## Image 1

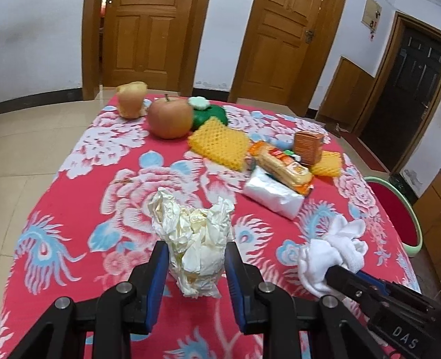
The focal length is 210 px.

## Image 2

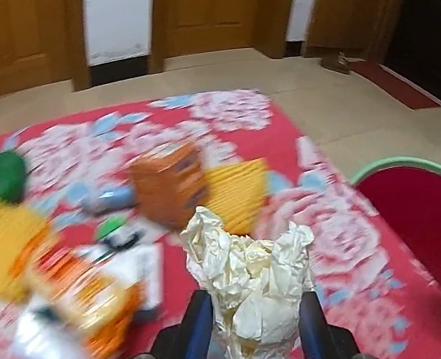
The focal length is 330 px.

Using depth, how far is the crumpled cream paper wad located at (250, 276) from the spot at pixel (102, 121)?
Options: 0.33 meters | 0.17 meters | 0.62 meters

0.33 meters

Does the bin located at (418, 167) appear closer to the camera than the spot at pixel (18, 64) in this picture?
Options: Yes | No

Yes

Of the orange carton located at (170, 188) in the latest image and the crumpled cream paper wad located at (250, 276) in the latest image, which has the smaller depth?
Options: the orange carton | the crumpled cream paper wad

the crumpled cream paper wad

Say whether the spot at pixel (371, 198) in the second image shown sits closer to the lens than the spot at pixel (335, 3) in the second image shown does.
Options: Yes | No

Yes

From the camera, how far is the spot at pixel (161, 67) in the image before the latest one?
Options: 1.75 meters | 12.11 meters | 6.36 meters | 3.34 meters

1.75 meters

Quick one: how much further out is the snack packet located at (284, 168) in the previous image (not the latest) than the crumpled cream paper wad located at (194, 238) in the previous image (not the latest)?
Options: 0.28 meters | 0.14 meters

0.14 meters

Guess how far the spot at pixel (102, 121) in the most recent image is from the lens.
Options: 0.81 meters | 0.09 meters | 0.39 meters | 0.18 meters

0.39 meters

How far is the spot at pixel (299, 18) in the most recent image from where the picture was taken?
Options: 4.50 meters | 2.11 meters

2.11 meters

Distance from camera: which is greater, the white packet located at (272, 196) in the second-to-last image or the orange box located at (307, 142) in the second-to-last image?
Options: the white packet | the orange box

the orange box

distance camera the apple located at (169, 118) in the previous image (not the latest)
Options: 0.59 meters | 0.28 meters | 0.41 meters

0.28 meters

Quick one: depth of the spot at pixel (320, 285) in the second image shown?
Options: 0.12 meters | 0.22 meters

0.22 meters

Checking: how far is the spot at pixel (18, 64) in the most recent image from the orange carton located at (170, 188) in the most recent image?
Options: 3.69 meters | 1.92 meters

1.92 meters

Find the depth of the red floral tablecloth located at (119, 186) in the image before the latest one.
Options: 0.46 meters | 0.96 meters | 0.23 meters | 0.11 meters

0.23 meters

